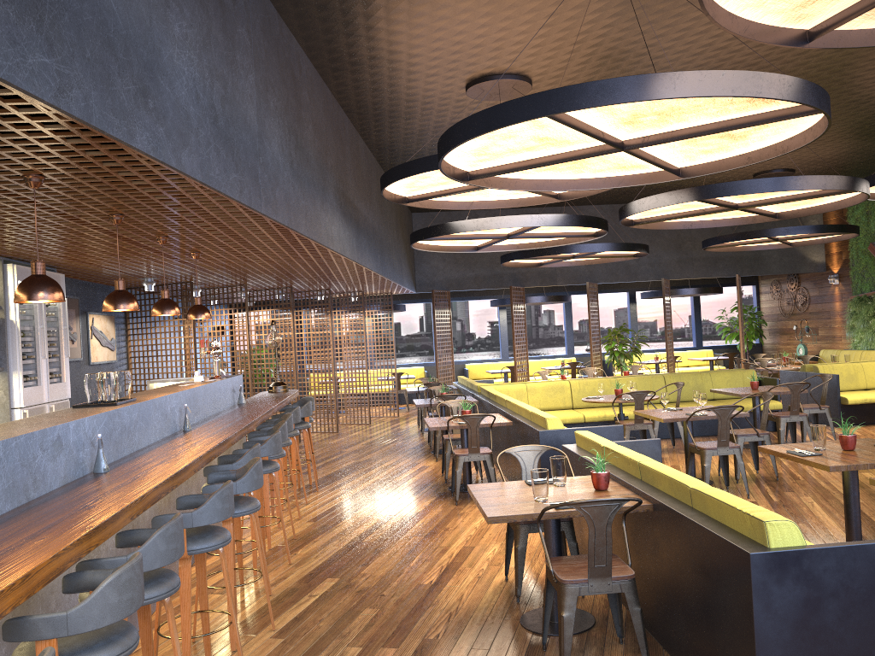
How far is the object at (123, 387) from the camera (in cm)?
511.3
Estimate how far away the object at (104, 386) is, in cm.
509.6
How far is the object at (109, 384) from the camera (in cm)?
498.1
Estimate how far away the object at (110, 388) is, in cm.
486.5
